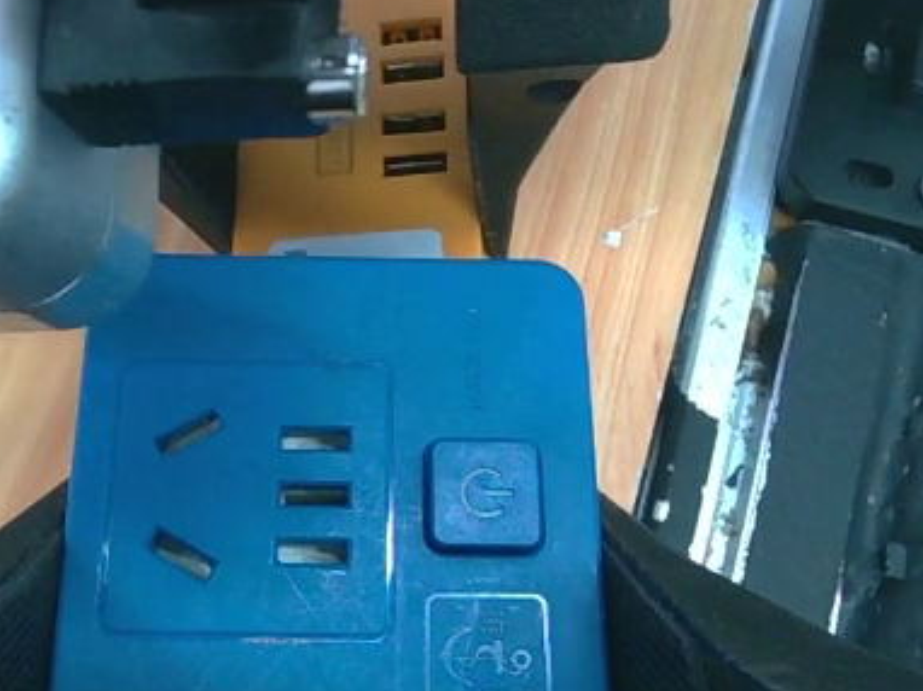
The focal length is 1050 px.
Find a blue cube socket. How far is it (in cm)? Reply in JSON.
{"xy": [329, 619], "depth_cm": 10.9}
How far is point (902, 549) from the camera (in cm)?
21.2
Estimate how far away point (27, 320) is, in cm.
7.1
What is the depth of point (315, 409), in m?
0.118
